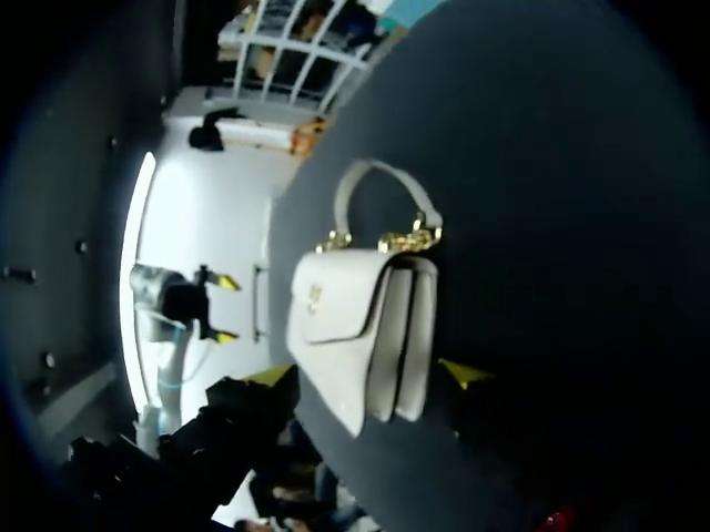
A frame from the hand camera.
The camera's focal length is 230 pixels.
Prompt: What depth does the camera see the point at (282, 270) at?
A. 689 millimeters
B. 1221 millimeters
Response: A. 689 millimeters

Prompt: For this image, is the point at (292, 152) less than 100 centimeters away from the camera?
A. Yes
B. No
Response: B. No

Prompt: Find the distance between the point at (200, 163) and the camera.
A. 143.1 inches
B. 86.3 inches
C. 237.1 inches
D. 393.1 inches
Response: B. 86.3 inches

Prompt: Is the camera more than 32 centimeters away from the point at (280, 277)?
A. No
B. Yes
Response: B. Yes

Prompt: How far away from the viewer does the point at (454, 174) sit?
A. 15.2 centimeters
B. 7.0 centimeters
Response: A. 15.2 centimeters

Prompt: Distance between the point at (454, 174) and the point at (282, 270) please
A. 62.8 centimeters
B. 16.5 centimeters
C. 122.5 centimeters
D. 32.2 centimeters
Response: A. 62.8 centimeters

